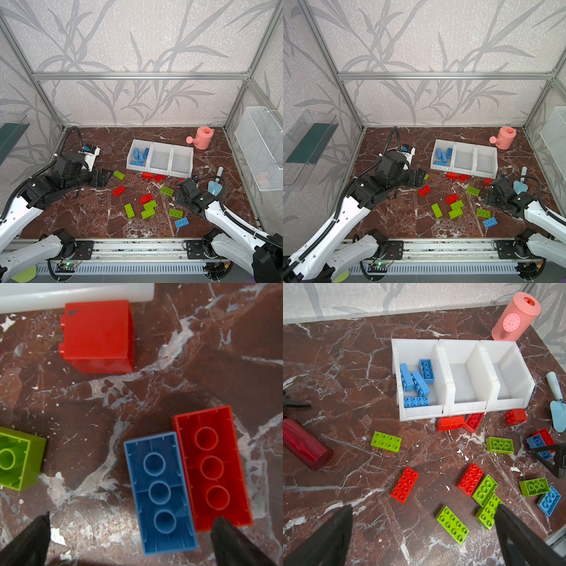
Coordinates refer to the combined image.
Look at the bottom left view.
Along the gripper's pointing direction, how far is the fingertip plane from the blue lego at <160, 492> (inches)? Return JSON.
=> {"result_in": 0.8}
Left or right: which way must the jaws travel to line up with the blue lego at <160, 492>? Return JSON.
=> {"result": "right"}
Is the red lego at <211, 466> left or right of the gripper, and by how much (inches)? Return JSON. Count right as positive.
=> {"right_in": 1.9}
